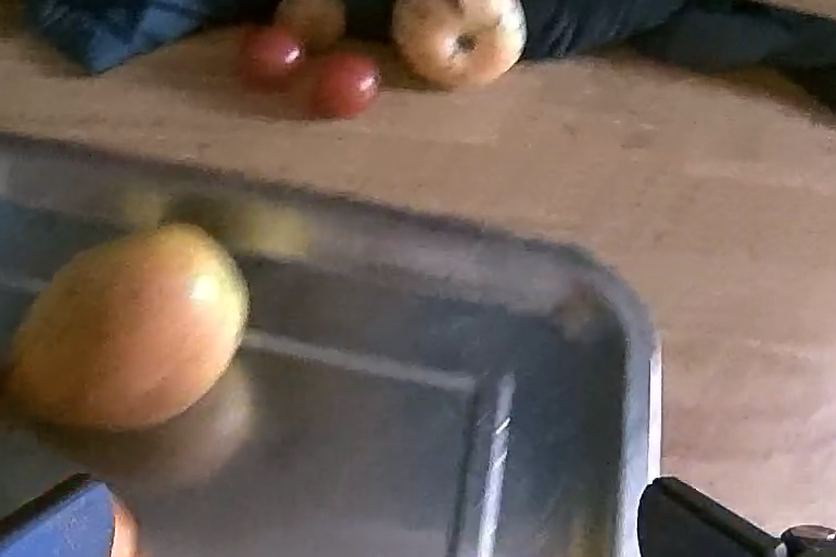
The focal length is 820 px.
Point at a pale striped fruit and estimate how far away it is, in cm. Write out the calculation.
Pixel: (459, 22)
Opposite edges: (394, 50), (518, 2)
Apparent size = √((518 - 394)² + (50 - 2)²) = 133 px
Physical size ≈ 5.3 cm
Depth = focal length · physical size / apparent size = 820 · 5.3 / 133 = 32.7 cm
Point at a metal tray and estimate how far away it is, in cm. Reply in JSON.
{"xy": [366, 519], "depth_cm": 22.5}
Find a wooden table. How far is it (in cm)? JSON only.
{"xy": [745, 237], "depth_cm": 29.8}
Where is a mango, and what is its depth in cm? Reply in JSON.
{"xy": [134, 328], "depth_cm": 20.2}
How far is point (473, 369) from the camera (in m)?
0.255
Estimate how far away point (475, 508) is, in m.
0.230
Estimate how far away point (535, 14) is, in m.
0.331
